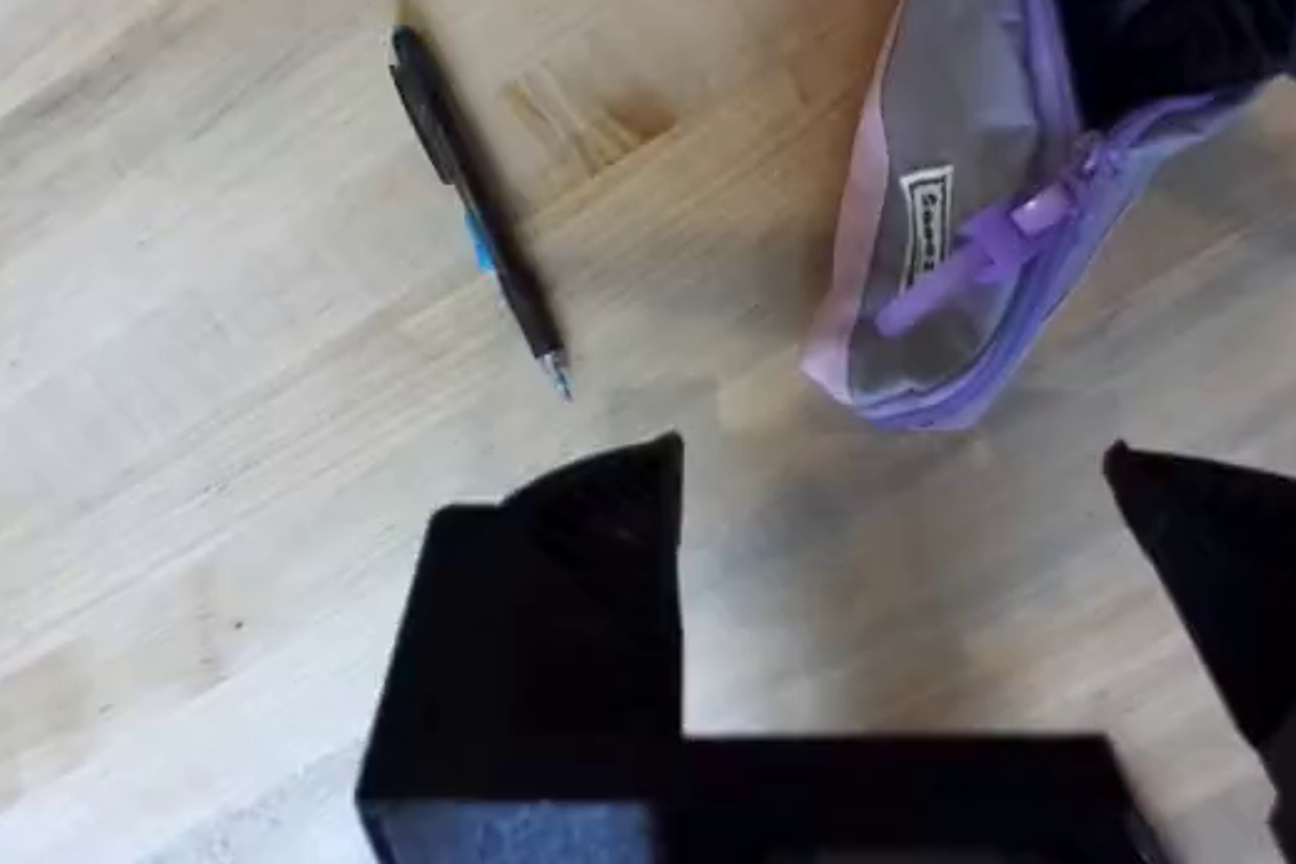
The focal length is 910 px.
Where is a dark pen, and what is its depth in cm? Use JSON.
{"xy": [413, 68], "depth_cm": 32.9}
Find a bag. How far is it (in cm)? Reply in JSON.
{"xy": [1062, 68], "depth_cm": 24.2}
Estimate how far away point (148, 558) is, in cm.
36.4
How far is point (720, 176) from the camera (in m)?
0.336
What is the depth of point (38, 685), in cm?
37.2
